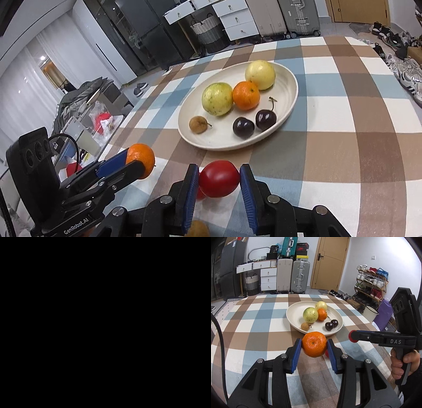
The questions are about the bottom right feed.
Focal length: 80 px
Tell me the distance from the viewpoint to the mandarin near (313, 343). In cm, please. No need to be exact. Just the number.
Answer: 12
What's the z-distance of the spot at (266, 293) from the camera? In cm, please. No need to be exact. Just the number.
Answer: 176
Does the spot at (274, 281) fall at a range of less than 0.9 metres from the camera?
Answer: No
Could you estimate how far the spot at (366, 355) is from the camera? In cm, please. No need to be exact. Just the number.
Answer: 22
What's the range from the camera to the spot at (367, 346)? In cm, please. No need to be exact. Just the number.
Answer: 26
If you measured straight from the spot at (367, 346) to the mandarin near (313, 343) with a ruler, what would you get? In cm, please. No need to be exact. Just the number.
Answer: 26
